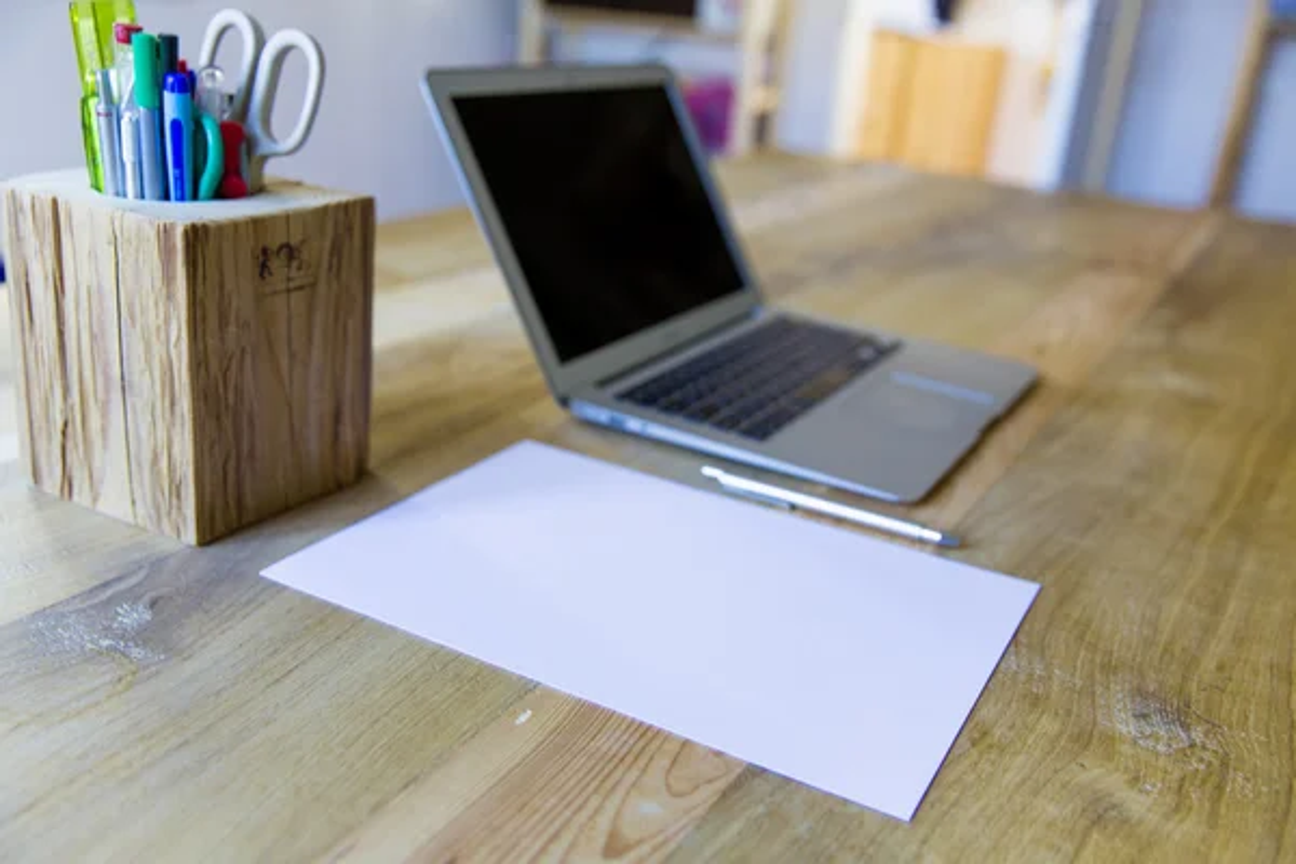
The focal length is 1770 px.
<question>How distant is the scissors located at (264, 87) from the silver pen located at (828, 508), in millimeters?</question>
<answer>approximately 325 mm</answer>
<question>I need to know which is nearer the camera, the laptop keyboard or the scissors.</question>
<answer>the scissors</answer>
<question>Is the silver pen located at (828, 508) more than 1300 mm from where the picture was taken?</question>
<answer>nope</answer>
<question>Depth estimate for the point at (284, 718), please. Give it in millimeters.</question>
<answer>approximately 662 mm</answer>
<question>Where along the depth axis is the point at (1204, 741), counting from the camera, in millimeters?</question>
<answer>approximately 699 mm</answer>
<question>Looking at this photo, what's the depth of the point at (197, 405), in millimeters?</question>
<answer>approximately 738 mm</answer>
